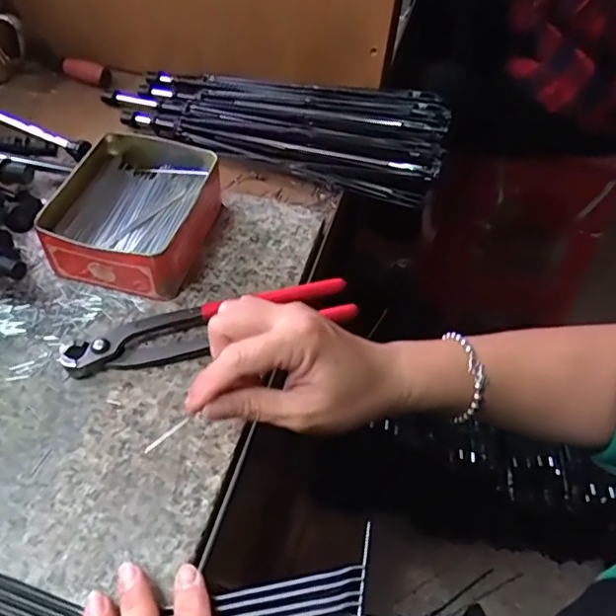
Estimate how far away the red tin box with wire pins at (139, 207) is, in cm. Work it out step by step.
Endpoints: (35, 218), (217, 218)
True size ≈ 13.6 cm
Apparent size = 217 - 35 = 182 px
Focal length ≈ 570 px
Distance from the camera = focal length * true size / apparent size = 570 * 13.6 / 182 = 42.6 cm
